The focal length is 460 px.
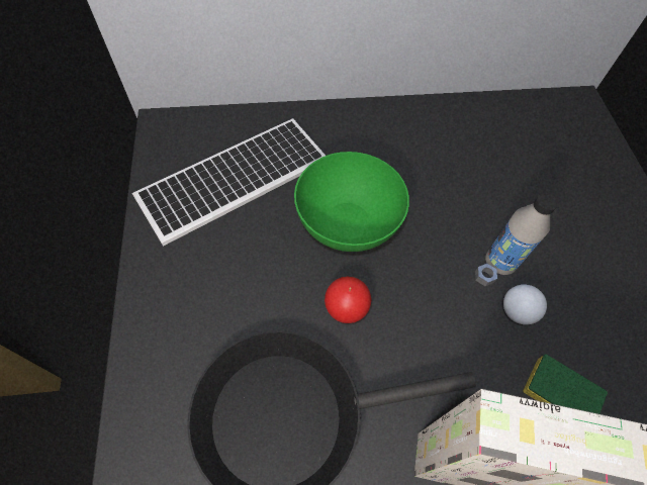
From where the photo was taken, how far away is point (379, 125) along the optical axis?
0.995 metres

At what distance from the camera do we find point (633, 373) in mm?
741

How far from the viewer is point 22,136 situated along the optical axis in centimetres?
206.4

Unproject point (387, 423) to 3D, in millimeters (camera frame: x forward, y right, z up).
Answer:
(690, 95, -270)

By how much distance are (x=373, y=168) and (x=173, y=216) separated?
1.234ft

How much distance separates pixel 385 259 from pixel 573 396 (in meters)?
0.358

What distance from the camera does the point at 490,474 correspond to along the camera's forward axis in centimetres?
49.6

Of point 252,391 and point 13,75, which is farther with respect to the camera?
point 13,75

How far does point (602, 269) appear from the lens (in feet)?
2.741

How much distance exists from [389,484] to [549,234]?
53.1 cm

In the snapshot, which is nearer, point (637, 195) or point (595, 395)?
point (595, 395)

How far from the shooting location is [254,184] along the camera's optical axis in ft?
2.898

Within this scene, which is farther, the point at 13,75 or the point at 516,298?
the point at 13,75

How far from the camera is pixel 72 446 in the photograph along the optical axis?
1441 millimetres

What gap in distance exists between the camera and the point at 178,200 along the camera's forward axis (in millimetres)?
862

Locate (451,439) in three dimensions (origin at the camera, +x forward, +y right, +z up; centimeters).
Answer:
(50.6, 14.0, -21.5)

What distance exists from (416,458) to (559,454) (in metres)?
0.292
